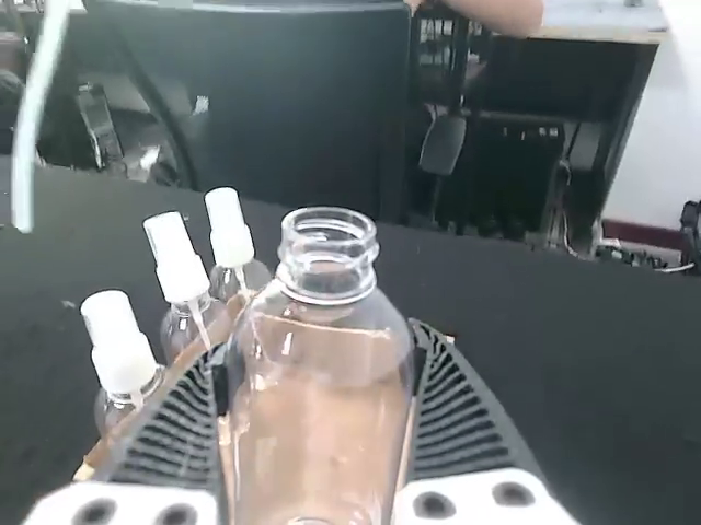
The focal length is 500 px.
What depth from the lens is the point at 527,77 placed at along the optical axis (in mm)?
1526

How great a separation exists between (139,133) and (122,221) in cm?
192.1

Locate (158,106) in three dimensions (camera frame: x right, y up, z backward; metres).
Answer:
(-0.287, 0.234, -0.777)

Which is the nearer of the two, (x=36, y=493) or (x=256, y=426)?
(x=256, y=426)

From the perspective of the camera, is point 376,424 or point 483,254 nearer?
point 376,424

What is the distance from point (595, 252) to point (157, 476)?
1.823 m

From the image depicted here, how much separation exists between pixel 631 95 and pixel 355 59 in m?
1.297

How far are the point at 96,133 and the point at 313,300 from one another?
2.293 m

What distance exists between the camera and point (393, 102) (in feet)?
2.276

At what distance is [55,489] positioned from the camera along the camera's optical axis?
0.290m

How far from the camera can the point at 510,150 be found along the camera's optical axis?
1659mm

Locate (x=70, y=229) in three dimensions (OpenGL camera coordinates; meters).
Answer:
(-0.278, 0.029, -0.511)

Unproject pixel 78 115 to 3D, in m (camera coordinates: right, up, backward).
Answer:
(-1.059, 0.569, -2.002)

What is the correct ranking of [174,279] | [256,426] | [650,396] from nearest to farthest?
[256,426]
[174,279]
[650,396]

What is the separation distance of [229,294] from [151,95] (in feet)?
1.957

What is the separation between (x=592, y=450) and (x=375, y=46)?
53.4 cm

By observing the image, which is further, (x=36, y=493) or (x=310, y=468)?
(x=36, y=493)

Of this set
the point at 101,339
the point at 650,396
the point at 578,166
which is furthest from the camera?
the point at 578,166

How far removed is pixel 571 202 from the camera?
1.844 metres

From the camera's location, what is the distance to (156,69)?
73.3 cm

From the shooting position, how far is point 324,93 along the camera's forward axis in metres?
0.700

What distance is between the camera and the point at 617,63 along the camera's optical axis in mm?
1512

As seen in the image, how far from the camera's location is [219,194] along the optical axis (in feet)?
0.930
